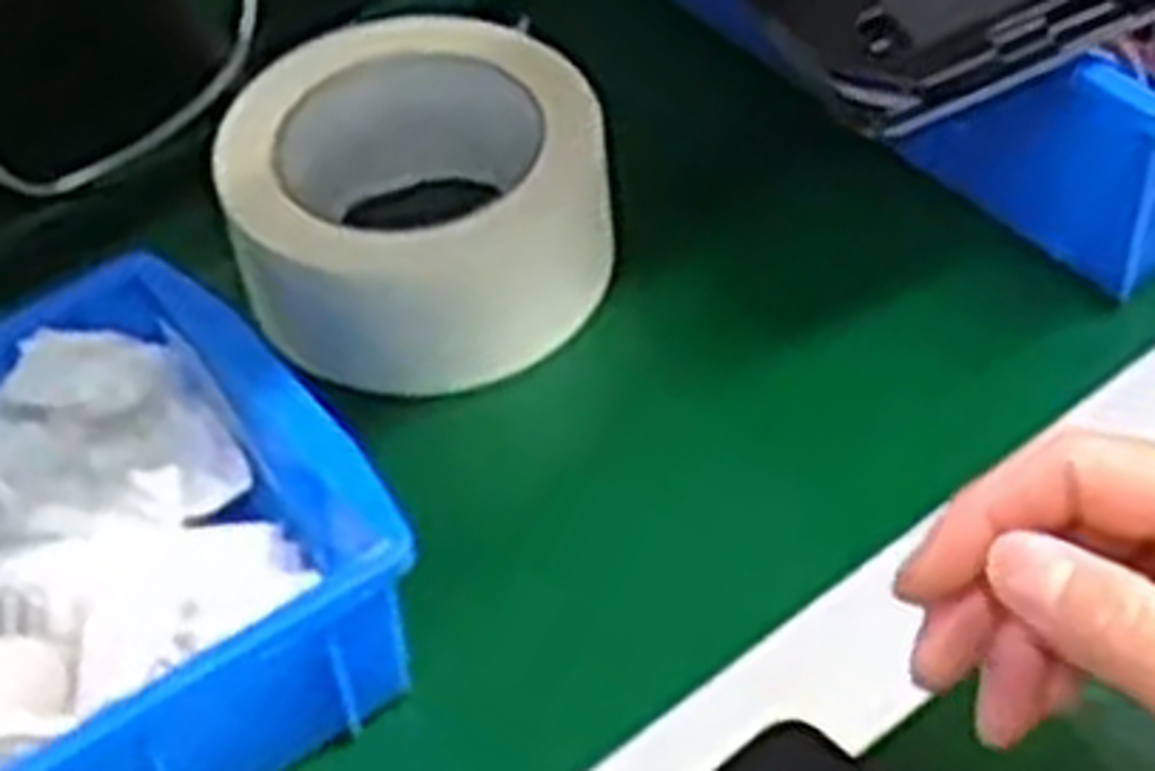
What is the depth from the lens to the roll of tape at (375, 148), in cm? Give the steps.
Edges: (218, 206), (612, 206)
Actual size across the view ≈ 11.9 cm
Size in pixels = 612 - 218 = 394 px
Focal length ≈ 2020 px
Depth = focal length * actual size / size in pixels = 2020 * 11.9 / 394 = 61.0 cm
